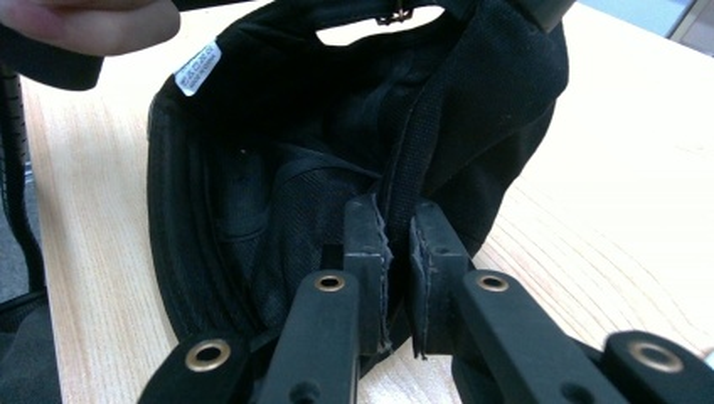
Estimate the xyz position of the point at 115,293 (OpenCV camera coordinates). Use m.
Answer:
(-0.111, 0.042, 0.167)

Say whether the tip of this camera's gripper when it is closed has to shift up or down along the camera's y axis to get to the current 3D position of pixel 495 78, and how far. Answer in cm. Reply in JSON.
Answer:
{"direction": "up", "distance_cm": 3.8}

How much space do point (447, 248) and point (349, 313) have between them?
0.092 ft

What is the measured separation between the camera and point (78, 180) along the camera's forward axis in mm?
211

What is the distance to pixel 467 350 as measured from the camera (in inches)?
2.71

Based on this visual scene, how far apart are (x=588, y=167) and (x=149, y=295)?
0.898 feet

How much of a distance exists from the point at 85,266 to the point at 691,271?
310mm

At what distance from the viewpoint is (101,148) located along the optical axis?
23.0cm

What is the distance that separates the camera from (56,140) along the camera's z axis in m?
0.233

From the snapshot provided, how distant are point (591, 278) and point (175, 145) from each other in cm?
22.9

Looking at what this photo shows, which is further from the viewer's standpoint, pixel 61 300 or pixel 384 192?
pixel 61 300

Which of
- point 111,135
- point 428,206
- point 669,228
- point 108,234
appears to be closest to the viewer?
point 428,206

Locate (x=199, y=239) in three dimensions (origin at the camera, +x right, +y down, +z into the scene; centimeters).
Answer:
(-7.6, 1.8, 17.7)

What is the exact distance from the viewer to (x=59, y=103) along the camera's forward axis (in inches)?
10.17

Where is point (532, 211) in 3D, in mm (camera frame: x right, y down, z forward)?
(105, 5, 216)

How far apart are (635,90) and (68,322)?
0.438 meters

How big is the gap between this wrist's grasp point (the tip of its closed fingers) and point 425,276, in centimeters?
3.5

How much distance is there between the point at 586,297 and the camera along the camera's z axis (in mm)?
180

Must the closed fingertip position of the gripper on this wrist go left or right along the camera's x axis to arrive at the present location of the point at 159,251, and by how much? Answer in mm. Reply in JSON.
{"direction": "left", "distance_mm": 102}

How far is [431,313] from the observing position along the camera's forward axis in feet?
0.255

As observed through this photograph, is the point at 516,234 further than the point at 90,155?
No

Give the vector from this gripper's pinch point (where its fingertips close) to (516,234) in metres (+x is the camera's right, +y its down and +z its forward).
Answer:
(0.081, 0.010, 0.091)

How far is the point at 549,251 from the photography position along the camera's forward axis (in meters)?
0.197

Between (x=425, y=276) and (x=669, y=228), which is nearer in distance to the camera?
(x=425, y=276)

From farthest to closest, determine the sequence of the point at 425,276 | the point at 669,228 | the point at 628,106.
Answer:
the point at 628,106
the point at 669,228
the point at 425,276

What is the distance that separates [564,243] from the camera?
20.1cm

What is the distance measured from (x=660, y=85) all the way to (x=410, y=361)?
360mm
